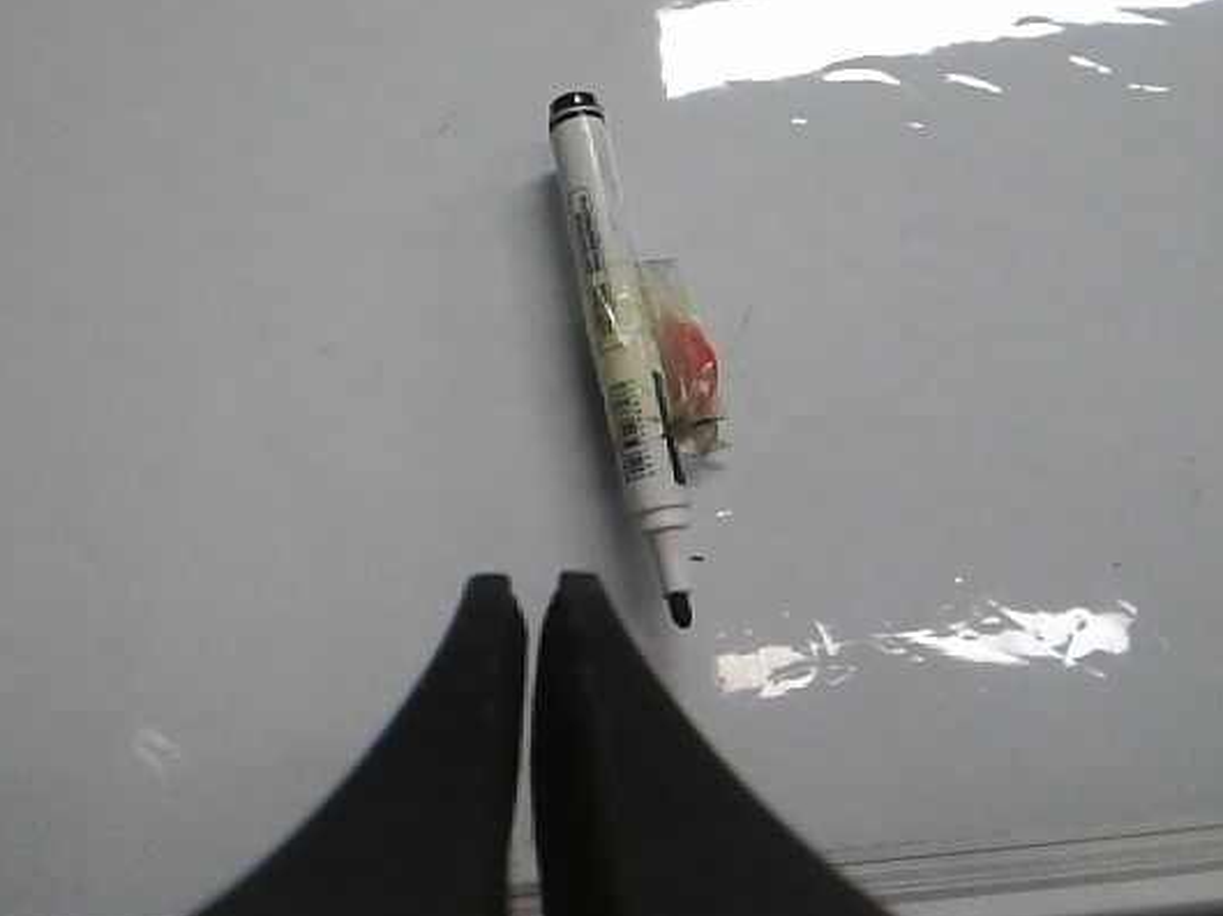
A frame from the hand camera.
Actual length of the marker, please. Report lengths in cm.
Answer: 13 cm.
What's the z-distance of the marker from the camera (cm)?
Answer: 27 cm.
